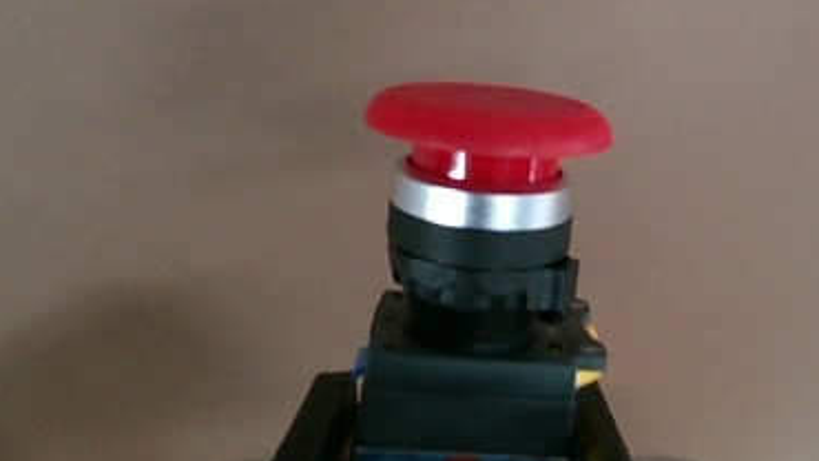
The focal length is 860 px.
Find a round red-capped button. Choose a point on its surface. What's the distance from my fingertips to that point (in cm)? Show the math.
Where the fingertips would meet: pixel (457, 415), depth ≈ 16.4 cm
Round red-capped button: pixel (492, 138), depth ≈ 12.3 cm
Ahead = object depth - fingertip depth = 12.3 - 16.4 = -4.1 cm
Right of the fingertips ≈ 0.8 cm
Down from the fingertips ≈ -5.5 cm
Straight-line distance = sqrt(ahead^2 + right^2 + down^2) = sqrt((-4.1)^2 + 0.8^2 + (-5.5)^2) = 6.9 cm
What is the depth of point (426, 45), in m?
0.373
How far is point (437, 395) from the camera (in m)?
0.126
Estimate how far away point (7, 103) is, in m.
0.378
